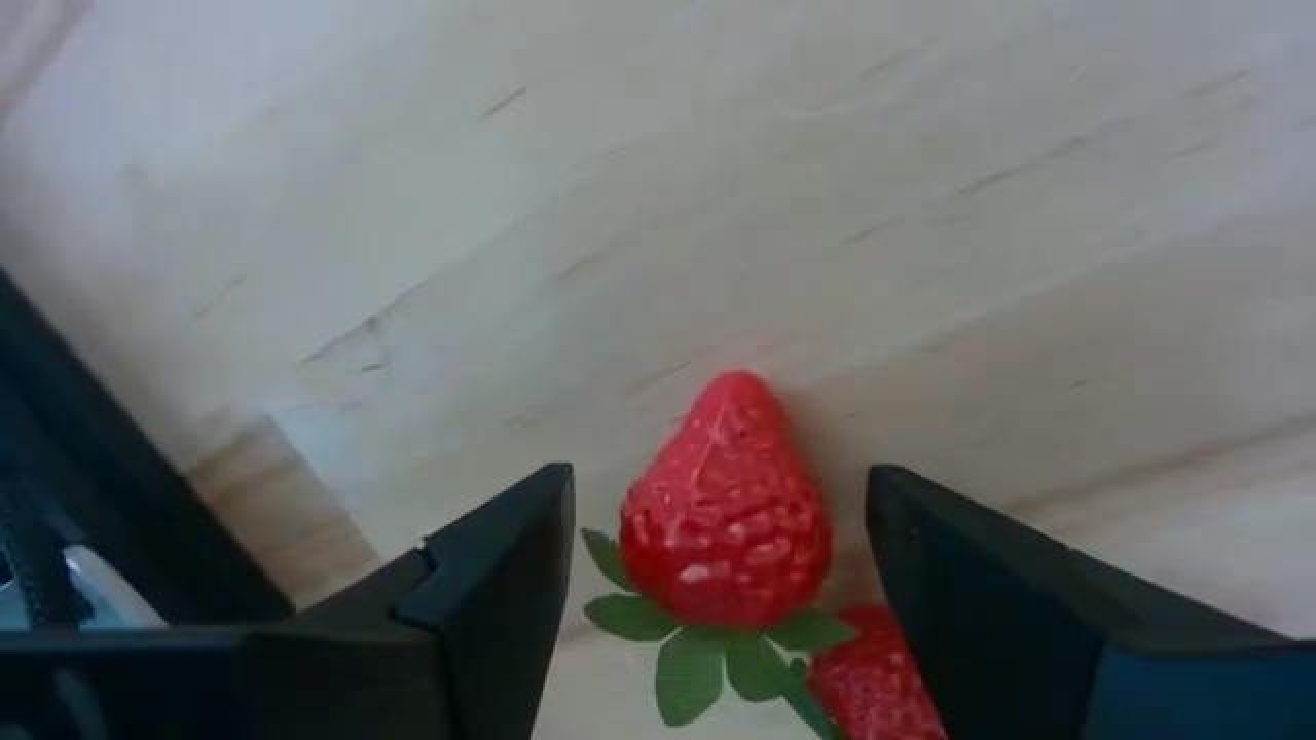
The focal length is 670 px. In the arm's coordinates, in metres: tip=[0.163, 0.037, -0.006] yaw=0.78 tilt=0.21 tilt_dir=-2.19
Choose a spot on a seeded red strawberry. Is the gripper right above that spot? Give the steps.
Seeded red strawberry: pixel (724, 510)
Spot straight below the gripper: (725, 495)
Error right in the image ≈ 0.001 m
Error up in the image ≈ 0.007 m (as if seen from straight overhead; perspective puts the point's pixel below the landing spot)
Image right, in the arm's axes = (cos(yaw), sin(yaw)) = (cos(0.78), sin(0.78)) = (0.711, 0.703)
Image up, in the arm's axes = (-sin(yaw), cos(yaw)) = (-0.703, 0.711)
Move = error right * image right + error up * image up = 0.001 * (0.711, 0.703) + 0.007 * (-0.703, 0.711) = (-0.004, 0.006) m
New position = tip + move = (0.163, 0.037) + (-0.004, 0.006) = (0.159, 0.043) m
Length of the move = sqrt((-0.004)^2 + 0.006^2) = 0.007 m
Lined up (within 0.02 m)? 0.007 < 0.02, so yes
